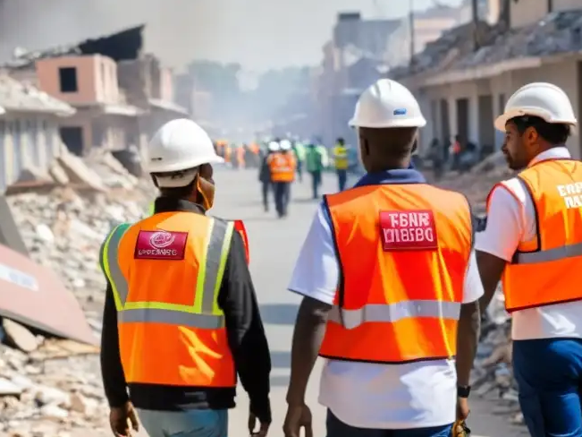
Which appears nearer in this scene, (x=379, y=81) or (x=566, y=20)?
(x=379, y=81)

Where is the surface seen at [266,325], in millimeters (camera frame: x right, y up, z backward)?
(-234, -1035, -11193)

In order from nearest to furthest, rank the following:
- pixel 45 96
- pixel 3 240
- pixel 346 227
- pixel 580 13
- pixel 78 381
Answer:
pixel 346 227 < pixel 78 381 < pixel 3 240 < pixel 580 13 < pixel 45 96

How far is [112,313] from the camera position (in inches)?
160

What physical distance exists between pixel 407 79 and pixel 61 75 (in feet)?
54.4

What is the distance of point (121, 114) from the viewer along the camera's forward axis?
51242mm

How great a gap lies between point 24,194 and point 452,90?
17940 millimetres

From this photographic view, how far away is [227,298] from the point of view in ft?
12.6

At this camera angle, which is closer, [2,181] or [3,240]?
[3,240]

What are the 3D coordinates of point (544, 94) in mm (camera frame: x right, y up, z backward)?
(978, 479, -4464)

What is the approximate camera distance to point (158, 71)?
196 feet

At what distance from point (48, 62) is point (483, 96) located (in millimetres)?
21918

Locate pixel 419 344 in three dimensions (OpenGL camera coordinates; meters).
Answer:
(0.40, -0.39, -3.58)

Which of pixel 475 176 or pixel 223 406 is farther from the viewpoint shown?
pixel 475 176

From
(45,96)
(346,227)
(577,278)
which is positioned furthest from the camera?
(45,96)

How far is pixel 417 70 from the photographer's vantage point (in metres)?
38.1

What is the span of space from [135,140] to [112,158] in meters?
20.1

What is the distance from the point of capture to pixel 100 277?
48.6ft

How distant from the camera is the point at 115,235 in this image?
4.01 metres

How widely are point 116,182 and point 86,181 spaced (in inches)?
217

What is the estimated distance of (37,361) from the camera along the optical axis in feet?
28.8

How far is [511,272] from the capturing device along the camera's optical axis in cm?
434

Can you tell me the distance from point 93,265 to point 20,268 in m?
5.45
